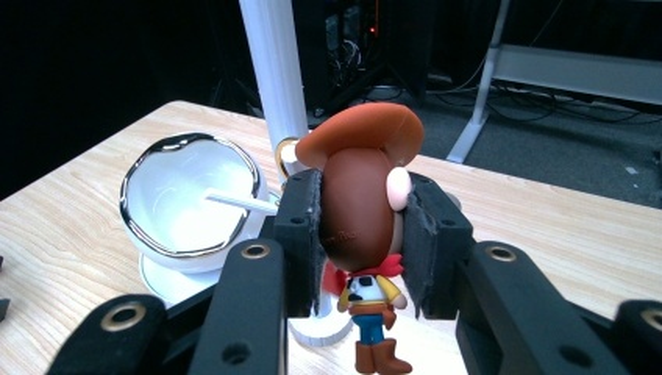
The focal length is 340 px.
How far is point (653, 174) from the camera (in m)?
1.269
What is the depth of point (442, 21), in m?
1.804
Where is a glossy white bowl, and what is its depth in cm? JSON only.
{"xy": [185, 228], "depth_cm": 35.3}
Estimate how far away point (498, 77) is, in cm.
143.0
